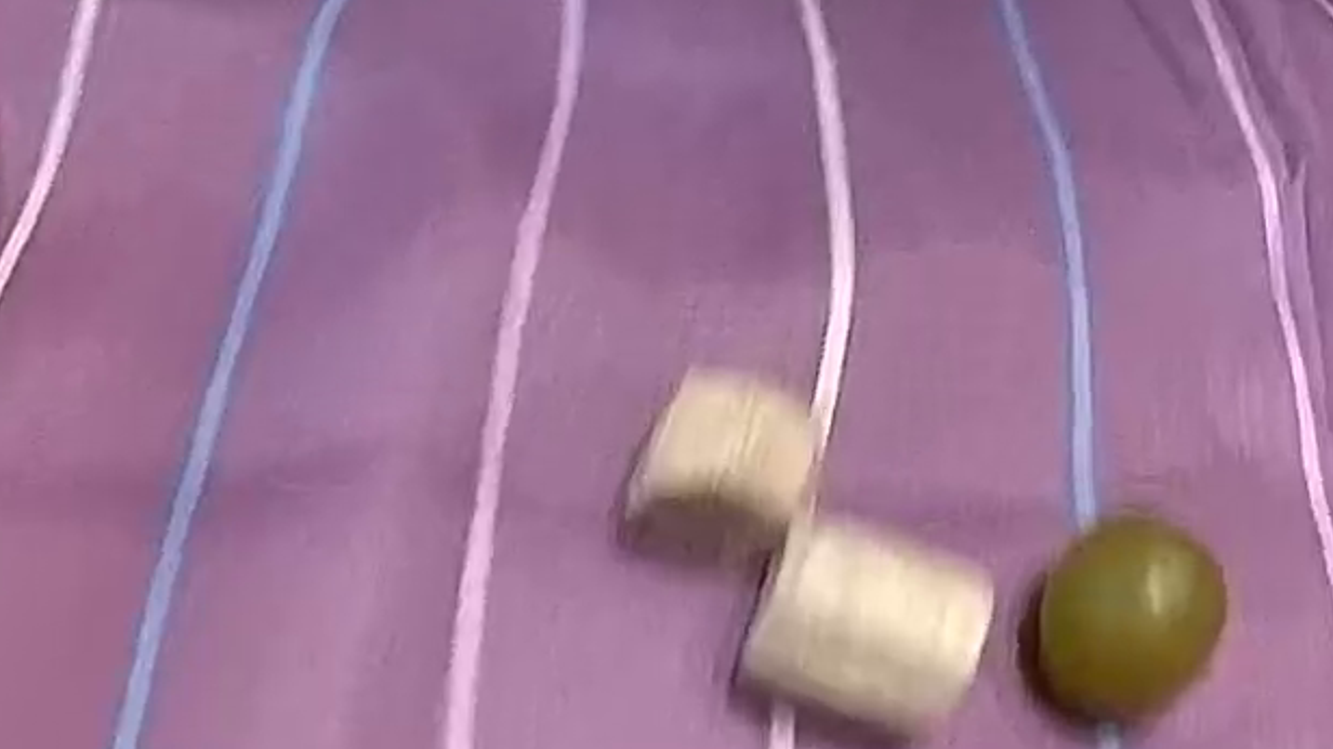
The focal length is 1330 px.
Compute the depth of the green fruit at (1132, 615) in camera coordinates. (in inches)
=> The camera is 6.4 inches from the green fruit at (1132, 615).
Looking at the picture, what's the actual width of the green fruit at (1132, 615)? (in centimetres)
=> My estimate is 2.9 centimetres.
